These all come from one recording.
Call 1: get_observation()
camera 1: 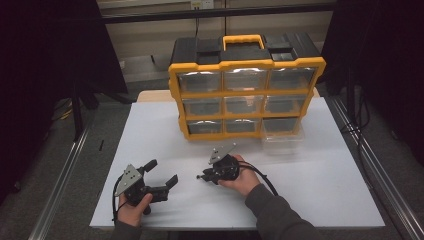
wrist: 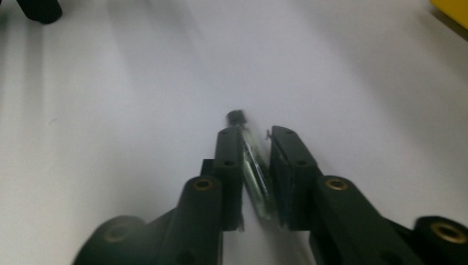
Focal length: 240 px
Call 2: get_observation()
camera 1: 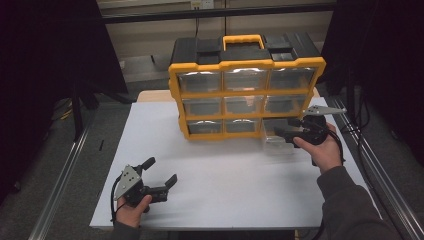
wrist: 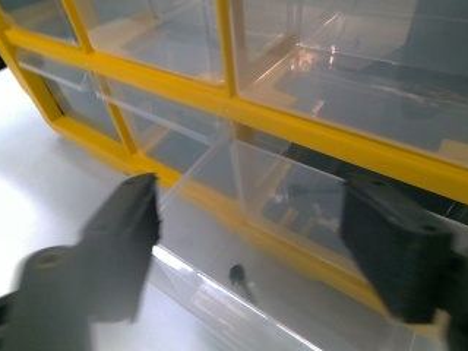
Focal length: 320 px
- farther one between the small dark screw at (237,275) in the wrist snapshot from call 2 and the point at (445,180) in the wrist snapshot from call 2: small dark screw at (237,275) in the wrist snapshot from call 2
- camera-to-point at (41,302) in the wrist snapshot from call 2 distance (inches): 2
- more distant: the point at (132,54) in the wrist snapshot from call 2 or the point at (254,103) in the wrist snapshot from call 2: point at (132,54) in the wrist snapshot from call 2
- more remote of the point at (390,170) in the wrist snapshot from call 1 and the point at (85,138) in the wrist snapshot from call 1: point at (85,138) in the wrist snapshot from call 1
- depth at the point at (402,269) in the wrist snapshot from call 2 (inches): 3
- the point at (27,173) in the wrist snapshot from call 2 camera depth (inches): 12
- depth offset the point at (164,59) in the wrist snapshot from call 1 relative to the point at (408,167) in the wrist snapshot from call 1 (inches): 2
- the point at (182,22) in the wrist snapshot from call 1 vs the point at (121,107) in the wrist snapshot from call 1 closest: point at (121,107) in the wrist snapshot from call 1
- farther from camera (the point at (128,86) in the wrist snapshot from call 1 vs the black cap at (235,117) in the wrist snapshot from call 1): point at (128,86) in the wrist snapshot from call 1
